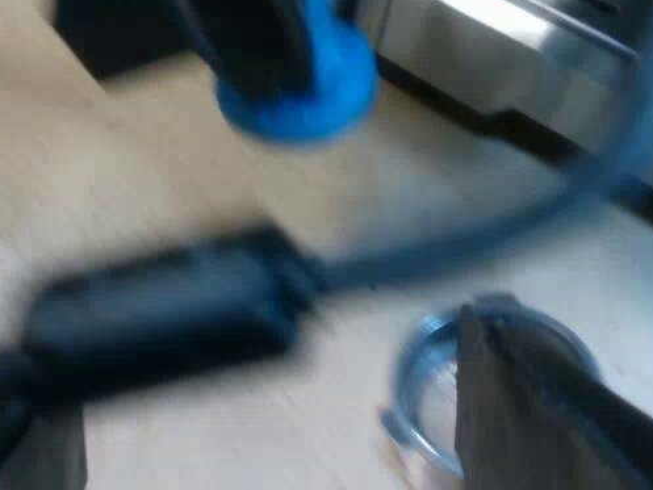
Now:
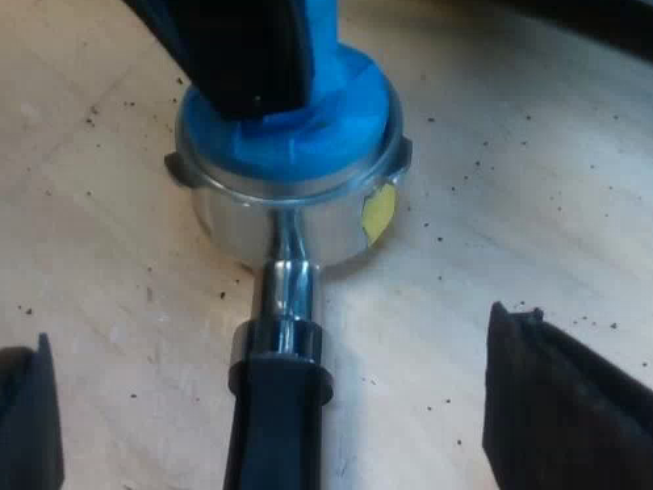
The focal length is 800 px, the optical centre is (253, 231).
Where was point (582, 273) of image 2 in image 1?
out of view
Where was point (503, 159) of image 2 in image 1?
out of view
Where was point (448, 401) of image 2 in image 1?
out of view
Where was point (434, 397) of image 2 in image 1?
out of view
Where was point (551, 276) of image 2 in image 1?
out of view
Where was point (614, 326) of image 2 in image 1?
out of view
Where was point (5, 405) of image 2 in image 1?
on the gripper
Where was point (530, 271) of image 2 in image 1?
out of view
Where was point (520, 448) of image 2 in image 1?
on the gripper
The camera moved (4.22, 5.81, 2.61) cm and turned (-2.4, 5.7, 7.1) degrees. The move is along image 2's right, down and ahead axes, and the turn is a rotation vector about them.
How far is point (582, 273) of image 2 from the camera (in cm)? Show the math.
Same point in image 1: out of view, so can't triangulate
Depth by eye ~ 22.2 cm
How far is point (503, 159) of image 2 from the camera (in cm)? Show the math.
Same point in image 1: out of view, so can't triangulate
Depth by eye ~ 24.6 cm
